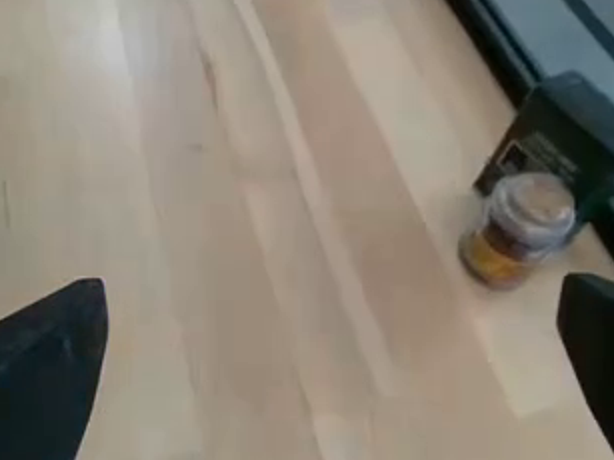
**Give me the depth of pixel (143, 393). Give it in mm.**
282 millimetres.

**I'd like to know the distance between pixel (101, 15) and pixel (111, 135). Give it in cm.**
approx 10.7 centimetres

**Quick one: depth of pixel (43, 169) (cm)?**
The depth is 33.8 centimetres.

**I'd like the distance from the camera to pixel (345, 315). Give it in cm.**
Approximately 32.2 centimetres.

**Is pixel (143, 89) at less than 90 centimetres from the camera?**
yes

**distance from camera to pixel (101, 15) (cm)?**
The camera is 41.5 centimetres from pixel (101, 15).

